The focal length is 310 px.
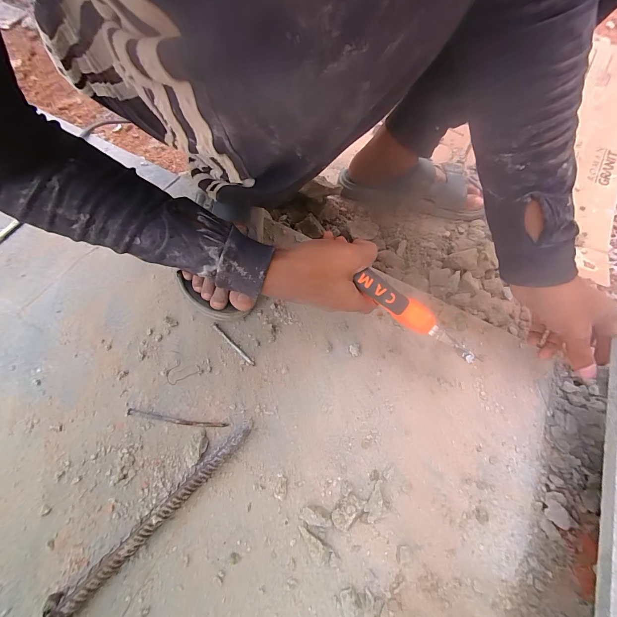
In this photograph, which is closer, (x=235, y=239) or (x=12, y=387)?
(x=235, y=239)

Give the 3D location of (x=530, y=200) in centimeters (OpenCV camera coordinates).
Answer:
(19.2, -9.3, 26.6)

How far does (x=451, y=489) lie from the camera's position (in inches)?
12.25

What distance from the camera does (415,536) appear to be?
29.1 cm

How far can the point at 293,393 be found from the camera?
349 millimetres

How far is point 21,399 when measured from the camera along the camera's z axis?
1.074 feet

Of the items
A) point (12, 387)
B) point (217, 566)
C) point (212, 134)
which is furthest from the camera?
point (12, 387)

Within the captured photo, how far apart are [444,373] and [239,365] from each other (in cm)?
24.4

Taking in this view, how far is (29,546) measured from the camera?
269 mm

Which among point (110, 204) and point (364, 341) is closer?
point (110, 204)

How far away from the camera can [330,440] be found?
12.88 inches

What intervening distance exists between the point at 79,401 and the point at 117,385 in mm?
38

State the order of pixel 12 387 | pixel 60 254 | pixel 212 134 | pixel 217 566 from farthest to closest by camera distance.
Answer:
1. pixel 60 254
2. pixel 12 387
3. pixel 217 566
4. pixel 212 134

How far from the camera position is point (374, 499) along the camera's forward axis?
297mm

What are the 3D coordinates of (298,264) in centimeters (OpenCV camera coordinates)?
(-0.8, -3.6, 25.1)

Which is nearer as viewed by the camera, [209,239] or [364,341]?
[209,239]

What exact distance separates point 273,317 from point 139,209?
0.20m

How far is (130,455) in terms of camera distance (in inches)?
12.08

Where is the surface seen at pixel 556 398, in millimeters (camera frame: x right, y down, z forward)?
(298, 108, 371)

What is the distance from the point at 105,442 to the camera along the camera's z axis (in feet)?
1.02

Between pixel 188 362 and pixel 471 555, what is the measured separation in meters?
0.34

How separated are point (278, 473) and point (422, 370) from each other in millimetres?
200

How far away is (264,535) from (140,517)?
116mm
